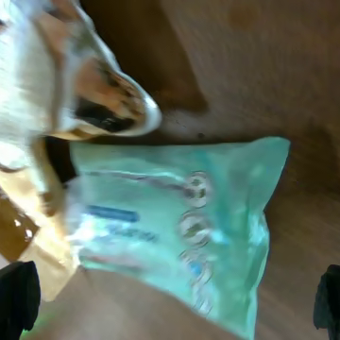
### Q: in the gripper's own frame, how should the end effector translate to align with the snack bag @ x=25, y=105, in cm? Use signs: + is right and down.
(-7.8, -3.5)

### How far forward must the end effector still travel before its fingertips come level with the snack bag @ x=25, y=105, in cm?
8.8

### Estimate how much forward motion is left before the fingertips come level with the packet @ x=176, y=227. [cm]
3.2

